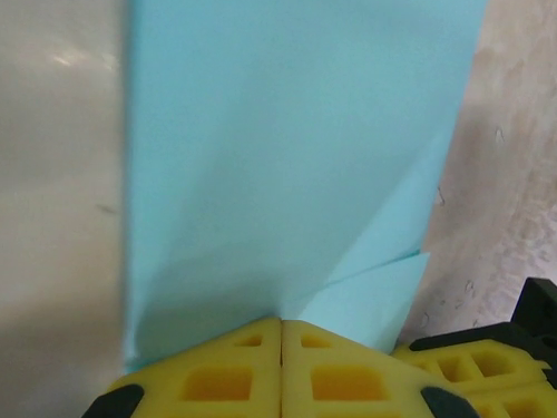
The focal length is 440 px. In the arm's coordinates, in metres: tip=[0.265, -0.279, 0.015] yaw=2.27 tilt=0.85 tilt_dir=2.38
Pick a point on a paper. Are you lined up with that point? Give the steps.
Paper: pixel (296, 99)
Where the gripper would land if lowered vertically: (274, 336)
Offset right in the image: about 0.004 m
Offset up in the image: about 0.051 m
Image right, in the arm's axes = (cos(yaw), sin(yaw)) = (cos(2.27), sin(2.27)) = (-0.644, 0.765)
Image up, in the arm's axes = (-sin(yaw), cos(yaw)) = (-0.765, -0.644)
Move = offset right * image right + offset up * image up = 0.004 * (-0.644, 0.765) + 0.051 * (-0.765, -0.644) = (-0.042, -0.030) m
Target = tip + move = (0.265, -0.279) + (-0.042, -0.030) = (0.223, -0.309) m
Distance to move = sqrt((-0.042)^2 + (-0.030)^2) = 0.052 m
Lined up (within 0.02 m)? 0.052 >= 0.02, so no
